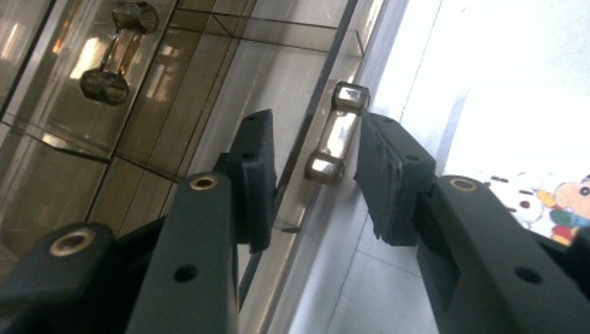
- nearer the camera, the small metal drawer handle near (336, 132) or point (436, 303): point (436, 303)
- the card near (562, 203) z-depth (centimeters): 8.6
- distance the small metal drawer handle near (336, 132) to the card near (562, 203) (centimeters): 6.7
